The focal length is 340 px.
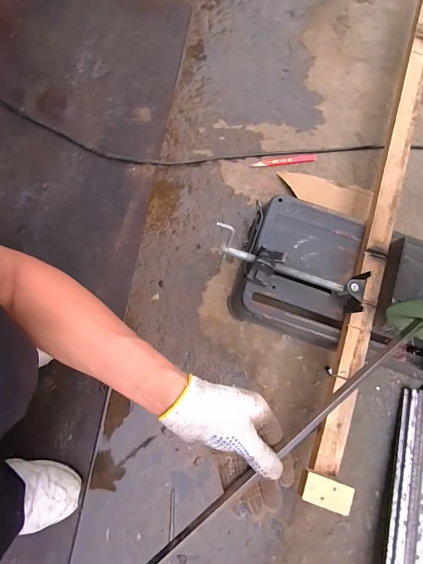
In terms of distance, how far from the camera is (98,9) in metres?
0.758

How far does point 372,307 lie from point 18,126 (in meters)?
0.808

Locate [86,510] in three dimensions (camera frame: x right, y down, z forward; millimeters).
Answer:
(-227, 414, 612)

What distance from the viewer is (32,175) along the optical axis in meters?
0.687

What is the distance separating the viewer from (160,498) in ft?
2.063

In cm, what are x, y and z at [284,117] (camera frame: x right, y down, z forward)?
(17.2, -38.8, 78.5)

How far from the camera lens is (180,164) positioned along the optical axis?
28.76 inches

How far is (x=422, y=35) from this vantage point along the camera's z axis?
2.424ft

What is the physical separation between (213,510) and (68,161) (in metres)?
0.675

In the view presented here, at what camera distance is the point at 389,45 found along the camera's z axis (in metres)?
0.842

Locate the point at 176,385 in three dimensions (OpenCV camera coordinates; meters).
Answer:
(-0.037, 0.109, 0.355)

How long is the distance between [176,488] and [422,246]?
66.1cm

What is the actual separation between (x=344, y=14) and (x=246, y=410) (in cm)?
99.0

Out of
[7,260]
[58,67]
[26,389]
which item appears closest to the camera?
[26,389]

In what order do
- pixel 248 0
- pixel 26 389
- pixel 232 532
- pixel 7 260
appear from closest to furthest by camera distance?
pixel 26 389
pixel 7 260
pixel 232 532
pixel 248 0

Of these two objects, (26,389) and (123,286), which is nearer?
(26,389)

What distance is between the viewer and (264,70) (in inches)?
31.35

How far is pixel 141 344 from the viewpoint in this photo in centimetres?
37.2

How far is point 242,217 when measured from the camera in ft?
2.407

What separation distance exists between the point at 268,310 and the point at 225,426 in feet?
1.042

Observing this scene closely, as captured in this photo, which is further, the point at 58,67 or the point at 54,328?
the point at 58,67

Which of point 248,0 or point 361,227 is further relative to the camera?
point 248,0

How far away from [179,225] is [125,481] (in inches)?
20.10
